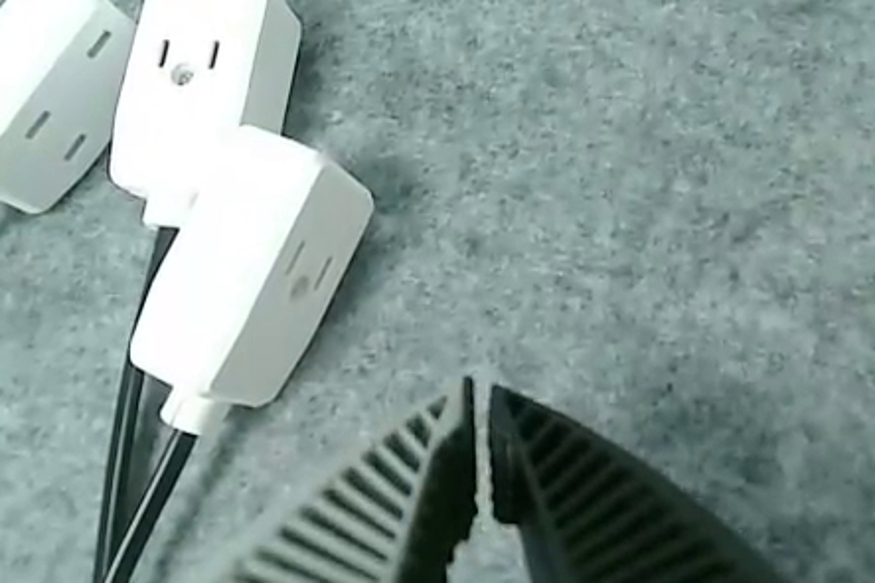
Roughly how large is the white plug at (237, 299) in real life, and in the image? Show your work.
Real size ≈ 5.7 cm
Endpoints: (177, 428), (309, 149)
Apparent size = √((309 - 177)² + (428 - 149)²) = 309 px
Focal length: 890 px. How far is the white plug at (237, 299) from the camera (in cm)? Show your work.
Depth = focal length · real size / apparent size = 890 · 5.7 / 309 = 16.4 cm
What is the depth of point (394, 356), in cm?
18.0
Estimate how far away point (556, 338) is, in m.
0.176
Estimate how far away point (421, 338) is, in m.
0.180
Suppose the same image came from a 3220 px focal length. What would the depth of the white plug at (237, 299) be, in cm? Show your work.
Depth = focal length · real size / apparent size = 3220 · 5.7 / 309 = 59.4 cm
